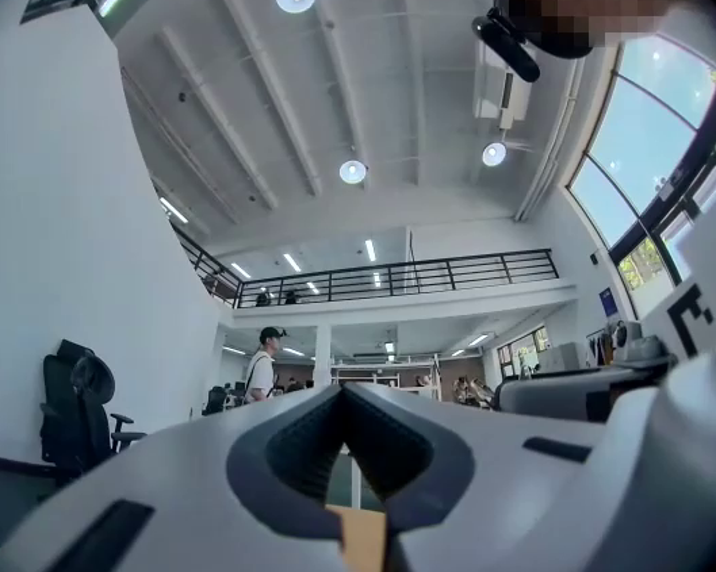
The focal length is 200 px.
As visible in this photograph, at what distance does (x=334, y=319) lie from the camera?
13.259 feet

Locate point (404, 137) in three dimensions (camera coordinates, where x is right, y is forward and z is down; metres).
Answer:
(1.140, 4.161, -3.522)

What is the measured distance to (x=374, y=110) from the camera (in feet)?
11.79

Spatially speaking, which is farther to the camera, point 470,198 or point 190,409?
point 470,198

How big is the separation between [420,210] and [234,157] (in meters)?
4.97

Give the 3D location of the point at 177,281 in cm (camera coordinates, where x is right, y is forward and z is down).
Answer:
(-208.6, 187.3, -4.0)

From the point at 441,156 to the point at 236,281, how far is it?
6.43 m

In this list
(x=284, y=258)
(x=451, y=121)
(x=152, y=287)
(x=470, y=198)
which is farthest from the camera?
(x=284, y=258)

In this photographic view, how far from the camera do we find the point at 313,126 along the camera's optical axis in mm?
3923

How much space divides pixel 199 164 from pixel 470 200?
7.28 meters

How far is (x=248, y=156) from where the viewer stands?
4152mm

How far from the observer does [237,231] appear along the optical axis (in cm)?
573.5

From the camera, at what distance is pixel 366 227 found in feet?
17.01

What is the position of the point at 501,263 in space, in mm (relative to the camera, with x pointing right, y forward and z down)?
(3364, 4274, -525)

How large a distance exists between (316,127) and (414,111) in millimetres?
2256

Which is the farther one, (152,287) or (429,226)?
(429,226)

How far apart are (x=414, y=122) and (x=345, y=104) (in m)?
1.59

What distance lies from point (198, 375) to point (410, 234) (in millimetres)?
5348

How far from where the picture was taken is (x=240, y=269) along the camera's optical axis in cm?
695.0

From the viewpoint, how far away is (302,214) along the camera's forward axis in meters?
5.56

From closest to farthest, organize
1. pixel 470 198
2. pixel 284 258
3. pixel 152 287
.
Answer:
pixel 152 287, pixel 470 198, pixel 284 258

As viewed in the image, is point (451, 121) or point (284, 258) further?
point (284, 258)

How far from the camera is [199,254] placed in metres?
3.65
